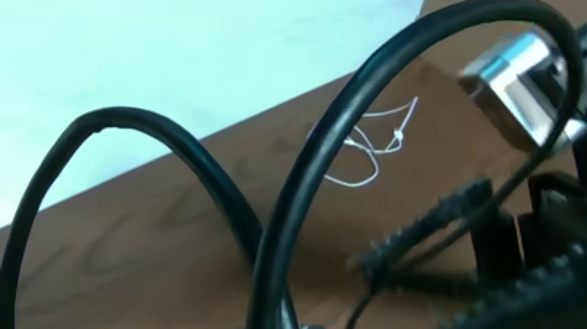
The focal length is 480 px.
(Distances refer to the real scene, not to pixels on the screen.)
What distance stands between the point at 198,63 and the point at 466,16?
1.857 ft

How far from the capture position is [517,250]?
0.240 metres

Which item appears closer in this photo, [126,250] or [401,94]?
[126,250]

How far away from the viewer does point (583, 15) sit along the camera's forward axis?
0.804m

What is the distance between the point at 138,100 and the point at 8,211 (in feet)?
0.650

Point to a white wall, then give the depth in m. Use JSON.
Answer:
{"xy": [28, 40], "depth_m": 0.443}

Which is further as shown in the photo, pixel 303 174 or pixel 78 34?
pixel 78 34

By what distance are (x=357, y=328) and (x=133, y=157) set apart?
36.3 centimetres

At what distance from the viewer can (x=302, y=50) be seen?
78.0 centimetres

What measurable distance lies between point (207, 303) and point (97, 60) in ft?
0.953

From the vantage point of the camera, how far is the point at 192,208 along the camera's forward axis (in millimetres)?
618

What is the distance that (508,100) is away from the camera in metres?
0.167

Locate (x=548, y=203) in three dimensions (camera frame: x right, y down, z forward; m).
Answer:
(0.107, 0.017, 0.202)

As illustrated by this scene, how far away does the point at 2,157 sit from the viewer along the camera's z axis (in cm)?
49.2

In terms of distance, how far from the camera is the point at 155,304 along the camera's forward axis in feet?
1.669

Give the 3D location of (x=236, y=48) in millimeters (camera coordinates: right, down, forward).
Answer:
(-80, -159, 664)

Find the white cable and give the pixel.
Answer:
[372, 148]

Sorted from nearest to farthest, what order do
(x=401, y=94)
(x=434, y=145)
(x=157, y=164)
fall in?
(x=157, y=164) < (x=434, y=145) < (x=401, y=94)

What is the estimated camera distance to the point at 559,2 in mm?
820
